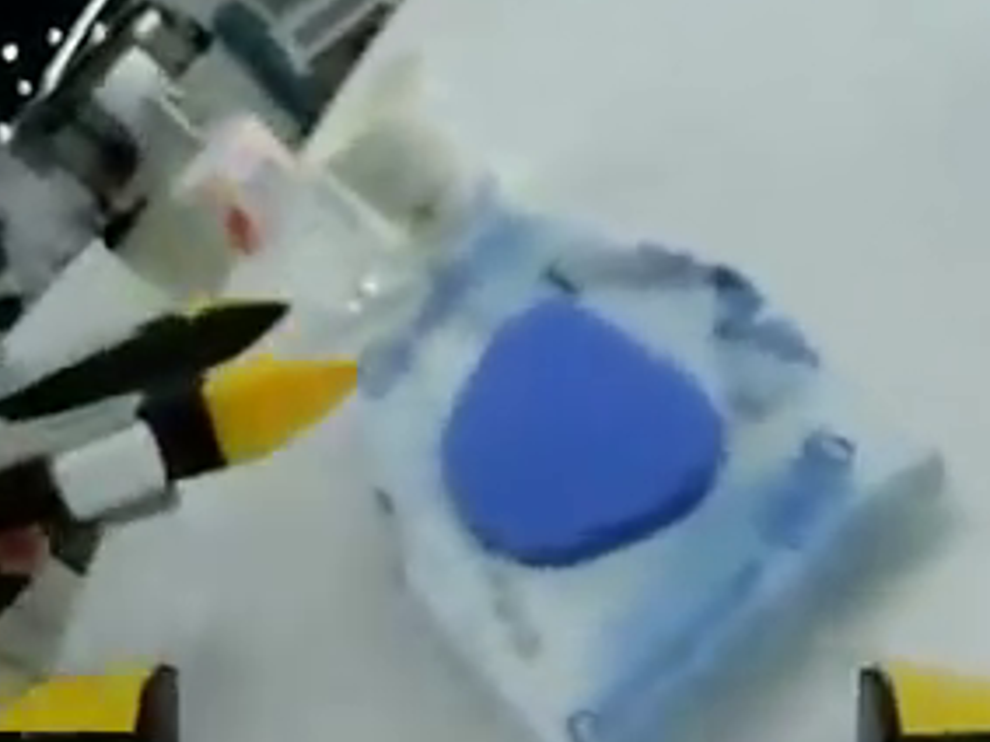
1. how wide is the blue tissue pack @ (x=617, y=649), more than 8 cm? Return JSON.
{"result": true}
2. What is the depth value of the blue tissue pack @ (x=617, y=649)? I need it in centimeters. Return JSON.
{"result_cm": 16.0}
